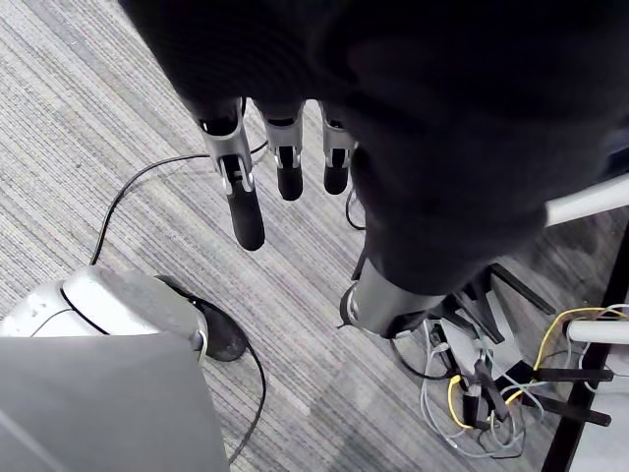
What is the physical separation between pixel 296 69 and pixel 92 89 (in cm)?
65.4

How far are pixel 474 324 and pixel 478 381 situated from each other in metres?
0.115

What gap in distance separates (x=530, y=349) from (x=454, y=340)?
263 mm

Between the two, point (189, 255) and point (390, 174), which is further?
point (189, 255)

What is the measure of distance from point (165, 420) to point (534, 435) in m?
0.871

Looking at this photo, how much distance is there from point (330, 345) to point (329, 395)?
0.089 meters

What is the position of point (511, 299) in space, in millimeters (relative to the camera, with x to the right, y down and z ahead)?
(475, 131, 747)

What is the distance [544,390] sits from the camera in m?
0.719

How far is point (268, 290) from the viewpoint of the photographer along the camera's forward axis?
1.834 feet

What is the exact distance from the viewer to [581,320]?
2.565 ft

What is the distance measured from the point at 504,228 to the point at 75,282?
25.2cm

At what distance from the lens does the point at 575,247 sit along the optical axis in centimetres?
88.0

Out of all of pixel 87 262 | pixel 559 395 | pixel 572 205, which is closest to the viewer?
pixel 87 262

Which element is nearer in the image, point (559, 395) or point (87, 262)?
point (87, 262)

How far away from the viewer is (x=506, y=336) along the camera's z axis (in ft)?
2.232

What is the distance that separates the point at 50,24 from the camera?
507 millimetres

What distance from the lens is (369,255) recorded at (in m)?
0.097

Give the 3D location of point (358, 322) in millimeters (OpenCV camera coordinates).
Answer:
(15, 33, 131)

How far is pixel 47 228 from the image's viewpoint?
46.6 cm

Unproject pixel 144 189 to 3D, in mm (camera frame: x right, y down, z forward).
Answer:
(-317, -103, 522)

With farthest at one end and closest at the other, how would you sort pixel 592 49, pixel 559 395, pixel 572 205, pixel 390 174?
pixel 559 395, pixel 572 205, pixel 390 174, pixel 592 49

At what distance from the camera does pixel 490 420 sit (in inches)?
24.85

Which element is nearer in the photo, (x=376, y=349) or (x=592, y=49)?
(x=592, y=49)
